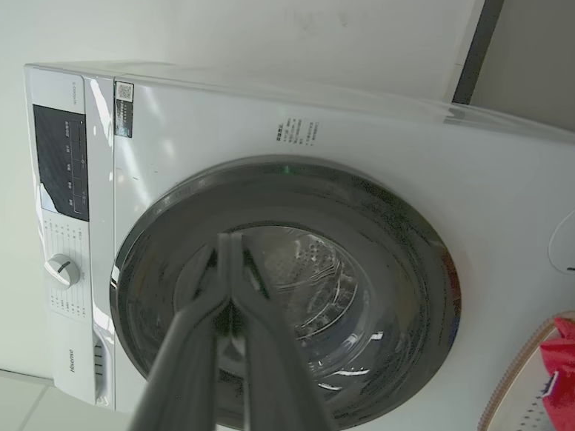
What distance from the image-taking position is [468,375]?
0.623 metres

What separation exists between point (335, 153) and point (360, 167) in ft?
0.120

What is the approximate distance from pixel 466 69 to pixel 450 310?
0.760 m

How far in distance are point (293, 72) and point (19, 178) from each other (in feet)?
2.970

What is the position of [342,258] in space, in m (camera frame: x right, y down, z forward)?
(0.080, 0.065, 0.565)

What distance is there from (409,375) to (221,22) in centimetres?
89.9

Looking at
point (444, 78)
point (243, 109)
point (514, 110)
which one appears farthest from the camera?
point (444, 78)

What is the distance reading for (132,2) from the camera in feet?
2.946

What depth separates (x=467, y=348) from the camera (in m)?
0.599

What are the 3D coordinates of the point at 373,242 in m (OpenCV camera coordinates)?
(0.104, 0.033, 0.476)

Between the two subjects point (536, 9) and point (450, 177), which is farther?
point (536, 9)

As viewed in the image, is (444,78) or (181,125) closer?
(181,125)

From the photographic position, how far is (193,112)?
430 millimetres

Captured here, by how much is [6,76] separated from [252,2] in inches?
28.50

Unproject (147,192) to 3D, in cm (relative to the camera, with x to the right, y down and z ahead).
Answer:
(-18.8, -3.1, 46.7)

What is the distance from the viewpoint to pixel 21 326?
1286 millimetres

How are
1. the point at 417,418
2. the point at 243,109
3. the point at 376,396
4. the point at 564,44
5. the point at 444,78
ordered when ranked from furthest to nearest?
the point at 444,78 > the point at 564,44 > the point at 417,418 > the point at 376,396 > the point at 243,109

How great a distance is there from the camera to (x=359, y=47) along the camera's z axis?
99.4 centimetres

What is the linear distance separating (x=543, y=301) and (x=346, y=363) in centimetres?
29.4

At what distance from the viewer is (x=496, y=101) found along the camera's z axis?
0.950 meters

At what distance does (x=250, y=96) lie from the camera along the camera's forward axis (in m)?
0.429

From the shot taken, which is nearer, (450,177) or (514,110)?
(450,177)

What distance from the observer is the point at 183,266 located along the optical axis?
498 mm
